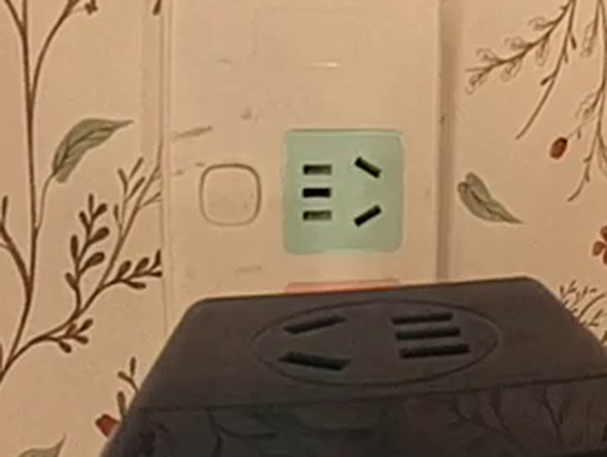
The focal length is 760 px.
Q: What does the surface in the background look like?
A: Pale with a leaf and branch pattern
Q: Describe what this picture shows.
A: A white power strip with a pale green socket panel and a square button is set against a floral-patterned background, with a dark block that has its own socket slots in front of it.
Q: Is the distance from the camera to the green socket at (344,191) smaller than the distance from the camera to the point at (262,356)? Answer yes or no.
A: No.
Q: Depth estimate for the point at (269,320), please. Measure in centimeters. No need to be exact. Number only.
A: 10
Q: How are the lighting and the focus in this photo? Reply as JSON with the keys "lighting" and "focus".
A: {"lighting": "dim and warm", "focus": "slightly soft"}
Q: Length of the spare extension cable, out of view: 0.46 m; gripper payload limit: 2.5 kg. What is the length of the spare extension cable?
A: 0.46 m
